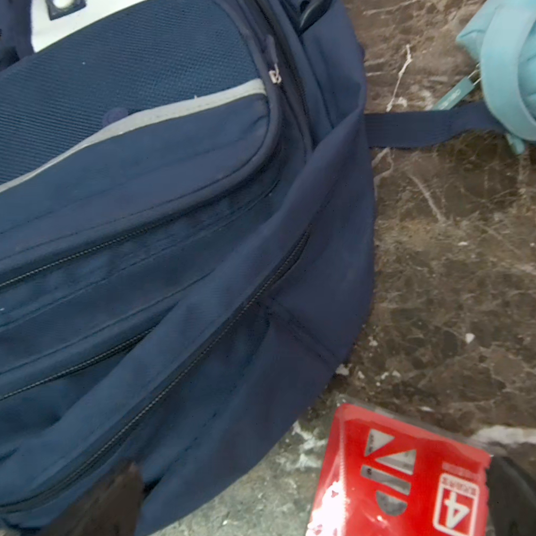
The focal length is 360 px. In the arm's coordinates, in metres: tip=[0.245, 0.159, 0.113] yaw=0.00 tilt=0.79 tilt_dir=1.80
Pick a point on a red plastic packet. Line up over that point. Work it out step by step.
Red plastic packet: at (401, 499)
Where the gripper would land: (350, 409)
Gap right in the picture ≈ 0.023 m
Gap up in the picture ≈ -0.036 m
Picture right, in the arm's axes = (cos(yaw), sin(yaw)) = (cos(0.00), sin(0.00)) = (1.000, 0.000)
Picture up, in the arm's axes = (-sin(yaw), cos(yaw)) = (0.000, 1.000)
Move = gap right × picture right + gap up × picture up = 0.023 × (1.000, 0.000) + (-0.036) × (0.000, 1.000) = (0.023, -0.036) m
New position = tip + move = (0.245, 0.159) + (0.023, -0.036) = (0.268, 0.123) m
Distance to move = √(0.023² + (-0.036)²) = 0.043 m
Lined up before the move (within 0.02 m)? 0.043 ≥ 0.02, so no
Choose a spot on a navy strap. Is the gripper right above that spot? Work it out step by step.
Navy strap: at (405, 130)
Where the gripper would land: (350, 409)
Gap right in the picture ≈ 0.042 m
Gap up in the picture ≈ 0.162 m
Picture right, in the arm's axes = (cos(yaw), sin(yaw)) = (cos(0.00), sin(0.00)) = (1.000, 0.000)
Picture up, in the arm's axes = (-sin(yaw), cos(yaw)) = (0.000, 1.000)
Move = gap right × picture right + gap up × picture up = 0.042 × (1.000, 0.000) + 0.162 × (0.000, 1.000) = (0.042, 0.162) m
New position = tip + move = (0.245, 0.159) + (0.042, 0.162) = (0.287, 0.321) m
Distance to move = √(0.042² + 0.162²) = 0.167 m
Lined up (within 0.02 m)? 0.167 ≥ 0.02, so no
